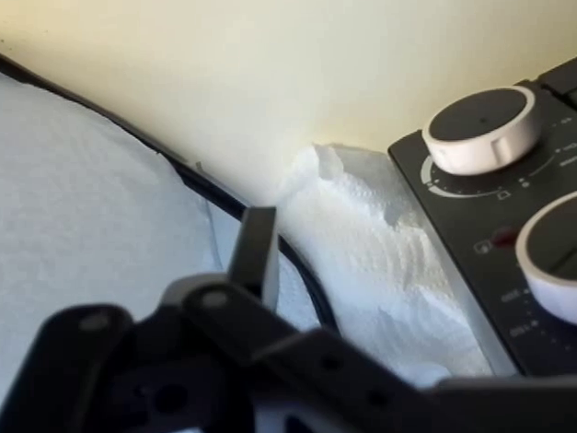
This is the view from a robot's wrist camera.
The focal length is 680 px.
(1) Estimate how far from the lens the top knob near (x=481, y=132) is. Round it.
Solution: 23 centimeters.
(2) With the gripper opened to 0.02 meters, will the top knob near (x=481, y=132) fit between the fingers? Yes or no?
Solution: No.
